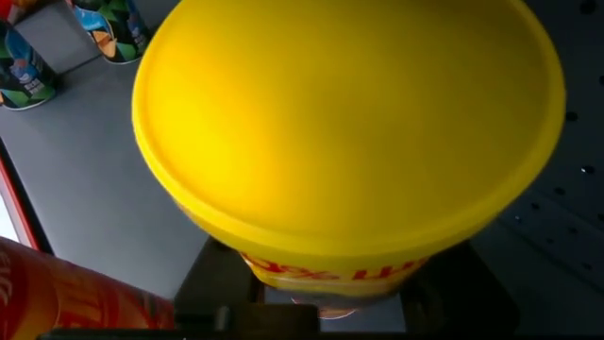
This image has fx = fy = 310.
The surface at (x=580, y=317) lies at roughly 215 mm from the camera.
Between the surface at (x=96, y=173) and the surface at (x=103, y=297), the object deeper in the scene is the surface at (x=96, y=173).
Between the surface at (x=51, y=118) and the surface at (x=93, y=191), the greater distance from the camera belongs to the surface at (x=51, y=118).
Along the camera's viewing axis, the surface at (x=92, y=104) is 367 mm out.
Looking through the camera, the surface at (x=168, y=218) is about 276 mm away.
